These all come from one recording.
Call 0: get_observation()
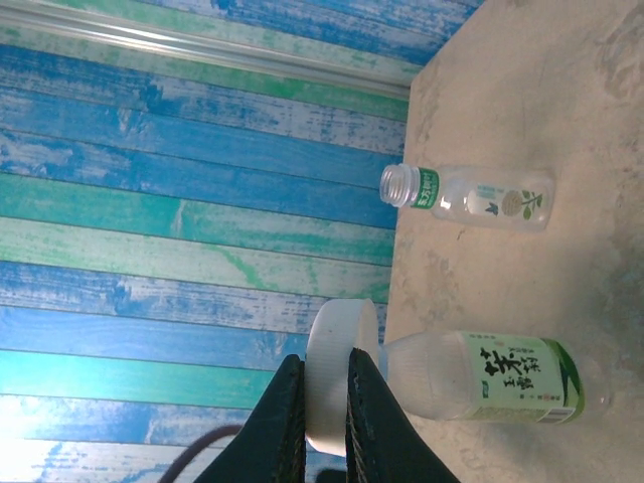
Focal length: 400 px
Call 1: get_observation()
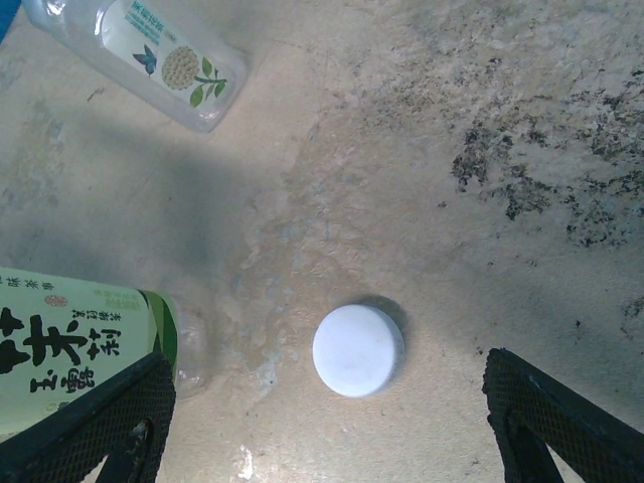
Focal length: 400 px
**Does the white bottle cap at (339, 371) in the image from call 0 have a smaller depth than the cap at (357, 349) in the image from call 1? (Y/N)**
Y.

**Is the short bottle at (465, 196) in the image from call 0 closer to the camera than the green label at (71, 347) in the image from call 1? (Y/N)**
N.

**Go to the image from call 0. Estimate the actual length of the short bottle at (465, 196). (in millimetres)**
Around 167 mm.

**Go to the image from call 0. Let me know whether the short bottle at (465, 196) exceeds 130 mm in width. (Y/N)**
N.

